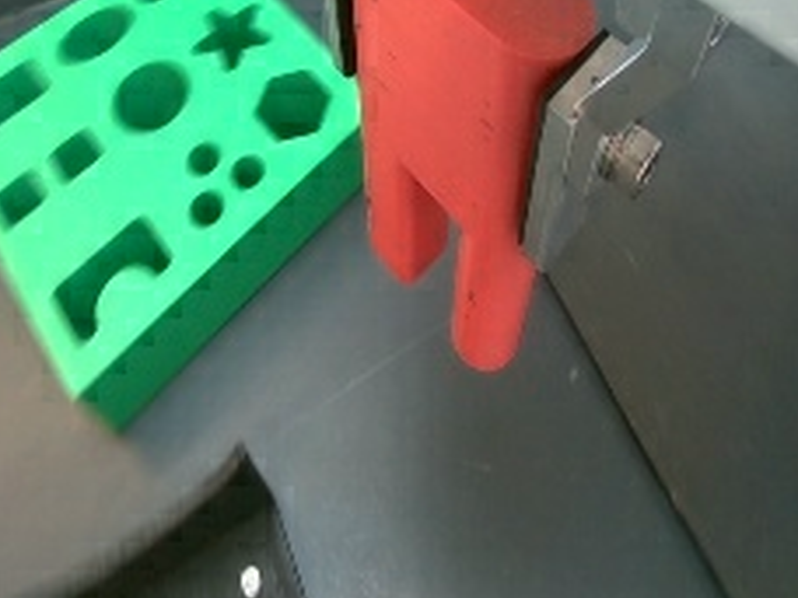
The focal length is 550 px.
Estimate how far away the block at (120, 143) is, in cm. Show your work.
Physical size: about 23.4 cm
Opposite edges: (19, 42), (262, 284)
Apparent size = sqrt((262 - 19)^2 + (284 - 42)^2) = 343 px
Distance = focal length * physical size / apparent size = 550 * 23.4 / 343 = 37.5 cm
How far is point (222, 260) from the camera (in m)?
0.34
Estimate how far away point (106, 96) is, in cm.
38.4
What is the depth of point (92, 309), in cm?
34.7
